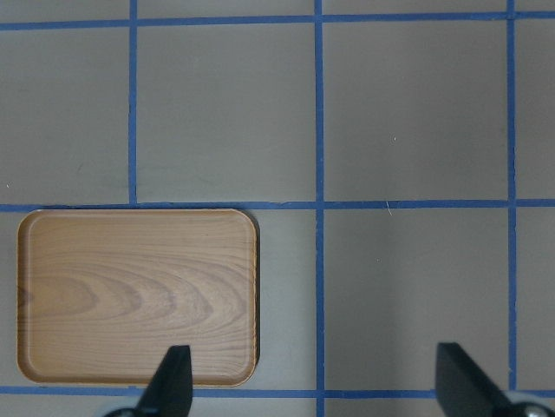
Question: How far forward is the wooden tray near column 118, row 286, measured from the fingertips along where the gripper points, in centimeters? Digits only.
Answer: 35.3

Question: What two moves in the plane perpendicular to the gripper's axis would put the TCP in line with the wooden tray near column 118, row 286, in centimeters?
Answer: left 22.5 and down 8.2

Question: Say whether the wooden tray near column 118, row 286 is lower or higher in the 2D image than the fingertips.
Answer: higher

